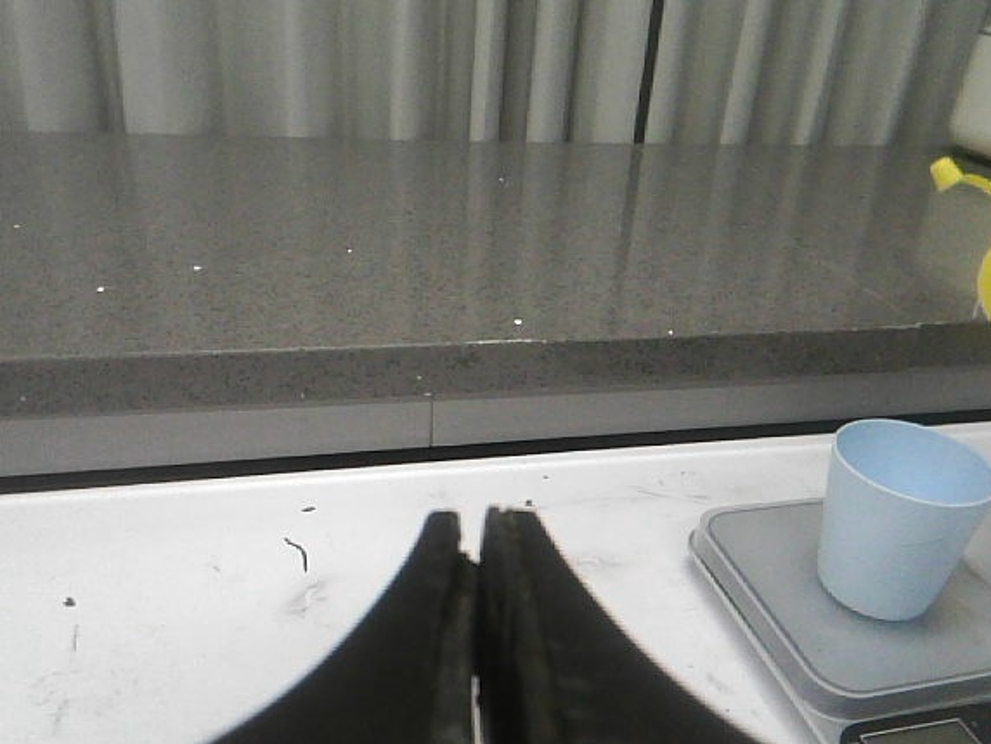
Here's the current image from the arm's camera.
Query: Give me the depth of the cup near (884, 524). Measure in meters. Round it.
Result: approximately 0.41 m
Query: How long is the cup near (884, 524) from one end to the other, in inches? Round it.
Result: approximately 4 in
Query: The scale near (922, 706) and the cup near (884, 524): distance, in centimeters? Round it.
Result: approximately 9 cm
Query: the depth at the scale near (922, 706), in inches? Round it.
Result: approximately 16 in
